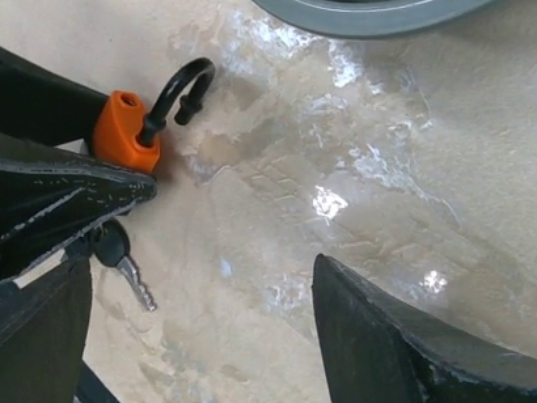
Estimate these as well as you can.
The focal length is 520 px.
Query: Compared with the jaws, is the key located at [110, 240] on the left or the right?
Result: left
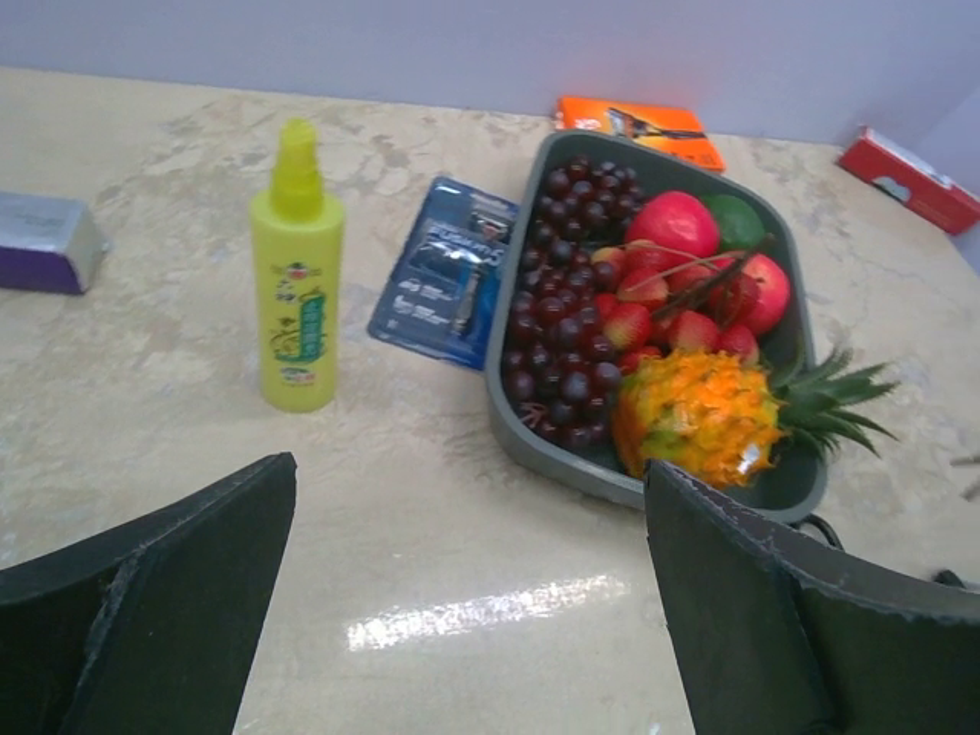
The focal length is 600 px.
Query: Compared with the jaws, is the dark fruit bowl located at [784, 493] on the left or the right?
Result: right
